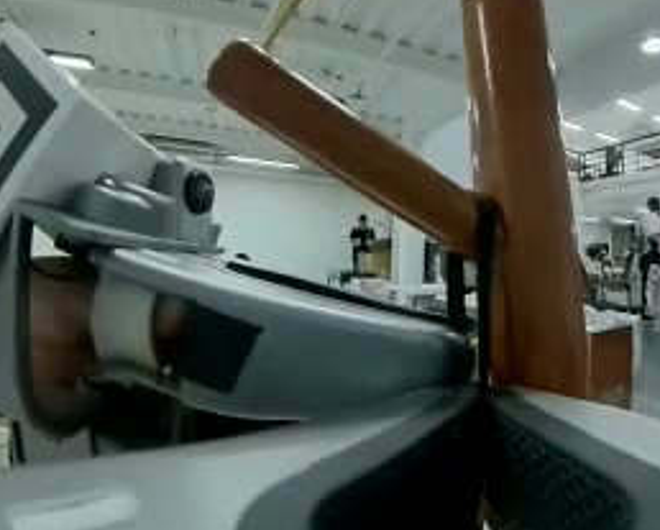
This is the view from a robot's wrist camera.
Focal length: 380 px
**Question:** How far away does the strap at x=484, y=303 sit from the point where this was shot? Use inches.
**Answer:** 4 inches.

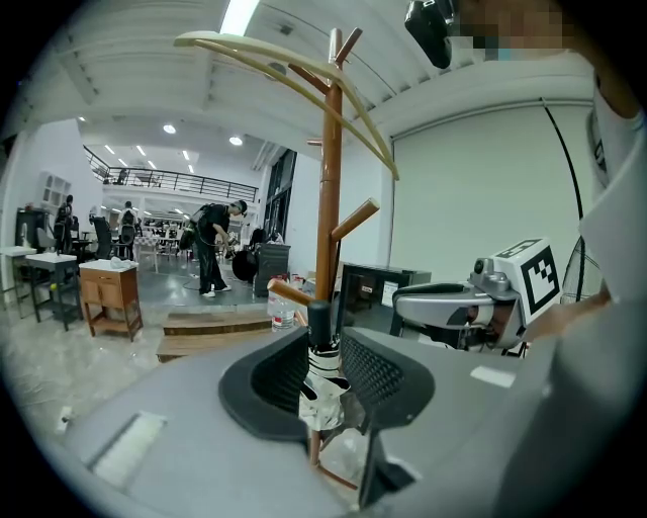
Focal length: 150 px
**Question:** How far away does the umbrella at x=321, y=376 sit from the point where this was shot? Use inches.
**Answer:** 7 inches.

